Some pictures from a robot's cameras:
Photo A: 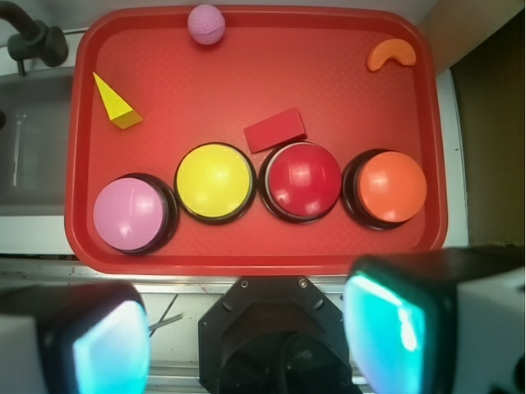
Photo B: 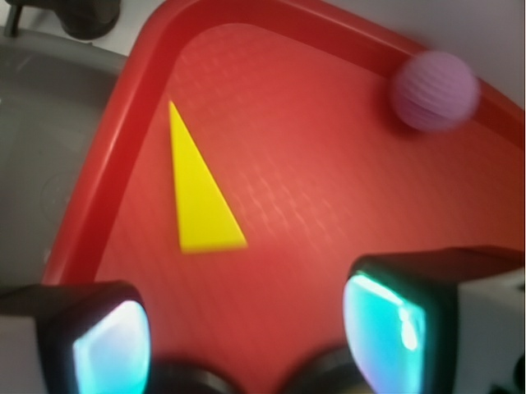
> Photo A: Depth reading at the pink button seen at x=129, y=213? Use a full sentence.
Along the camera's viewing axis, the pink button seen at x=129, y=213 is 25.4 cm out.
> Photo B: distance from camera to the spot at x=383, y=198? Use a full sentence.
The distance between the lens and the spot at x=383, y=198 is 14.6 cm.
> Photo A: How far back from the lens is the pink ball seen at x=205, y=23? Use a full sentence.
The pink ball seen at x=205, y=23 has a depth from the camera of 27.4 cm.
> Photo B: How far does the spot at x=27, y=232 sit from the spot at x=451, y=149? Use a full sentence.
From the spot at x=451, y=149 to the spot at x=27, y=232 it is 24.0 cm.
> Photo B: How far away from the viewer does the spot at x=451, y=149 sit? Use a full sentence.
The z-distance from the camera to the spot at x=451, y=149 is 15.4 cm.
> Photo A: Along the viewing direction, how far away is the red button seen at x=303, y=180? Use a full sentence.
The distance between the lens and the red button seen at x=303, y=180 is 26.0 cm.
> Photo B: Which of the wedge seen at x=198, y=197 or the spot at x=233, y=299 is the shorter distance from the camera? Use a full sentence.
Of the wedge seen at x=198, y=197 and the spot at x=233, y=299, the shallower in depth is the wedge seen at x=198, y=197.
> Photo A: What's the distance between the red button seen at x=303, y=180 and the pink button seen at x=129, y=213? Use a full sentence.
The red button seen at x=303, y=180 and the pink button seen at x=129, y=213 are 16.7 cm apart.
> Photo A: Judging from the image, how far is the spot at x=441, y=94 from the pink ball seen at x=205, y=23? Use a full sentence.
The real-world distance between the spot at x=441, y=94 and the pink ball seen at x=205, y=23 is approximately 28.6 cm.
